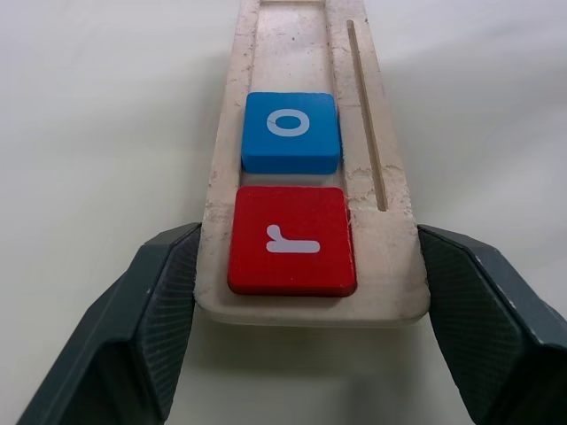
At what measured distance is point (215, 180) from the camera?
10.7 centimetres

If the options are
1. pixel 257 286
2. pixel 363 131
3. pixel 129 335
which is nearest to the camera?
pixel 129 335

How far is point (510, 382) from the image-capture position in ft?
0.20

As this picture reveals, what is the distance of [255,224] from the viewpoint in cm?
8.9

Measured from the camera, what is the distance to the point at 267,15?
0.520 feet

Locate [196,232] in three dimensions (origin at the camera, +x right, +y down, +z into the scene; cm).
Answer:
(-2.3, 0.5, 9.2)

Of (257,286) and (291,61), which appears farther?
(291,61)

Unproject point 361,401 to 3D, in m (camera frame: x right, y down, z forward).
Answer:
(0.020, 0.048, 0.088)

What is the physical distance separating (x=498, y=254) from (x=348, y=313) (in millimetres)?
34

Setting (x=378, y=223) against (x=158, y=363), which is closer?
(x=158, y=363)

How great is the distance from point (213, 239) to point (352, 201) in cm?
4.1

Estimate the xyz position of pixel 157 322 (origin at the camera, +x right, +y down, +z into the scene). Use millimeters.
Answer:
(-23, 20, 64)

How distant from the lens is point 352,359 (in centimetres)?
9.4

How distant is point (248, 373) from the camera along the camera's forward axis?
0.301ft

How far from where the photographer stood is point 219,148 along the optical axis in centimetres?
11.6

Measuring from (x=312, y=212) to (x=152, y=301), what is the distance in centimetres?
4.6

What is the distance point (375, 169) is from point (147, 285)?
76 mm

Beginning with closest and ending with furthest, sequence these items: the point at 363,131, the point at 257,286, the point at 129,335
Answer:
the point at 129,335 < the point at 257,286 < the point at 363,131

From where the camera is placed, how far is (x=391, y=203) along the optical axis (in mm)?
101

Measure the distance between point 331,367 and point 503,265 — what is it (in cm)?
5.0

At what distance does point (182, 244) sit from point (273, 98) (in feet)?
0.20

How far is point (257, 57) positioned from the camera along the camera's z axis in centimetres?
14.4

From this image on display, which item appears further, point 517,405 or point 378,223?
point 378,223
